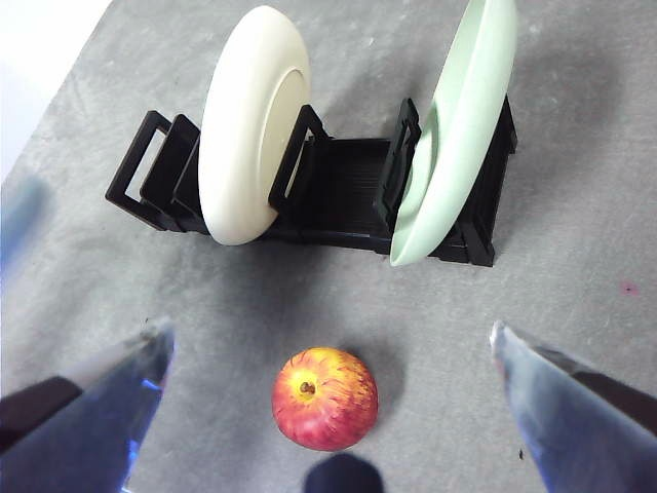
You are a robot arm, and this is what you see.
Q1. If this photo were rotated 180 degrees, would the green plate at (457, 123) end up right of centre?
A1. No.

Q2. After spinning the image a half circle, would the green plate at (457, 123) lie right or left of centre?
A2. Left.

